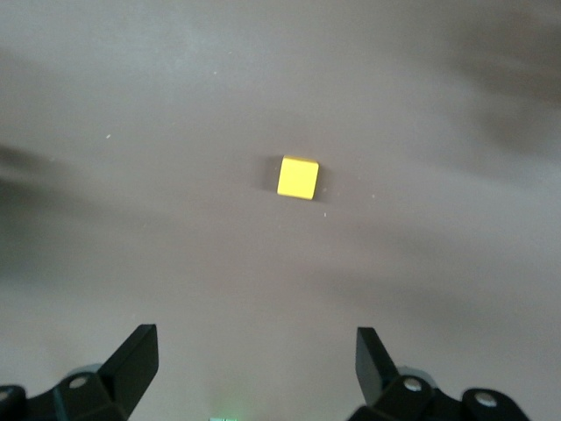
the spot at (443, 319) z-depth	0.556 m
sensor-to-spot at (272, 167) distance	0.513 m
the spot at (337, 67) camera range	0.472 m
